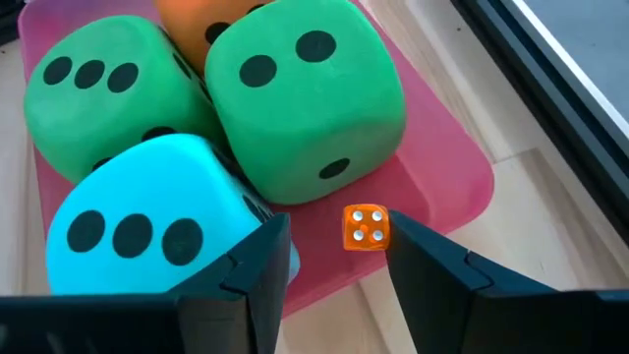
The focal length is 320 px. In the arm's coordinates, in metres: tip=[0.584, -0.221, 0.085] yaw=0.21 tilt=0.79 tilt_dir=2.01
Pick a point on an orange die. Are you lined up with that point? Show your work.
Orange die: pixel (366, 216)
Where the gripper would land, going straight down: (343, 229)
Gap right in the image ≈ 0.008 m
Gap up in the image ≈ 0.003 m
Image right, in the arm's axes = (cos(yaw), sin(yaw)) = (cos(0.21), sin(0.21)) = (0.978, 0.208)
Image up, in the arm's axes = (-sin(yaw), cos(yaw)) = (-0.208, 0.978)
Move = gap right × image right + gap up × image up = 0.008 × (0.978, 0.208) + 0.003 × (-0.208, 0.978) = (0.007, 0.005) m
Target = tip + move = (0.584, -0.221) + (0.007, 0.005) = (0.591, -0.216) m
Length of the move = √(0.007² + 0.005²) = 0.009 m
Lined up (within 0.02 m)? 0.009 < 0.02, so yes
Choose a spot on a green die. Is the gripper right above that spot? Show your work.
Green die: pixel (302, 79)
Where the gripper would land, going straight down: (343, 229)
Gap right in the image ≈ -0.015 m
Gap up in the image ≈ 0.065 m
Image right, in the arm's axes = (cos(yaw), sin(yaw)) = (cos(0.21), sin(0.21)) = (0.978, 0.208)
Image up, in the arm's axes = (-sin(yaw), cos(yaw)) = (-0.208, 0.978)
Move = gap right × image right + gap up × image up = -0.015 × (0.978, 0.208) + 0.065 × (-0.208, 0.978) = (-0.028, 0.060) m
Target = tip + move = (0.584, -0.221) + (-0.028, 0.060) = (0.556, -0.161) m
Length of the move = √((-0.028)² + 0.060²) = 0.066 m
Lined up (within 0.02 m)? 0.066 ≥ 0.02, so no
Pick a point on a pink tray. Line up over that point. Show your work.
Pink tray: pixel (433, 182)
Where the gripper would land, going straight down: (343, 229)
Gap right in the image ≈ 0.045 m
Gap up in the image ≈ 0.046 m
Image right, in the arm's axes = (cos(yaw), sin(yaw)) = (cos(0.21), sin(0.21)) = (0.978, 0.208)
Image up, in the arm's axes = (-sin(yaw), cos(yaw)) = (-0.208, 0.978)
Move = gap right × image right + gap up × image up = 0.045 × (0.978, 0.208) + 0.046 × (-0.208, 0.978) = (0.034, 0.054) m
Target = tip + move = (0.584, -0.221) + (0.034, 0.054) = (0.618, -0.167) m
Length of the move = √(0.034² + 0.054²) = 0.064 m
Lined up to begin with (within 0.02 m)? 0.064 ≥ 0.02, so no
